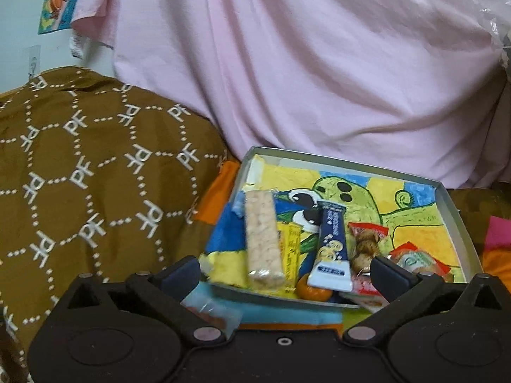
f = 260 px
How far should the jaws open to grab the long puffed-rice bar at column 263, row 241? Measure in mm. That'd be about 36 mm.
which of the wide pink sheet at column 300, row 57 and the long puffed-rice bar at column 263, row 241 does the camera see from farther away The wide pink sheet is the farther one.
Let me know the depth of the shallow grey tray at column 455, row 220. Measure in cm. Approximately 37.4 cm.
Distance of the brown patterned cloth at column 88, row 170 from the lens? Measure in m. Approximately 0.244 m.
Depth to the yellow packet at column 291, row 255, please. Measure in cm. 30.3 cm from the camera.
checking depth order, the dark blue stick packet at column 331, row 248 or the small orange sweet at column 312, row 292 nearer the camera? I'd say the small orange sweet.
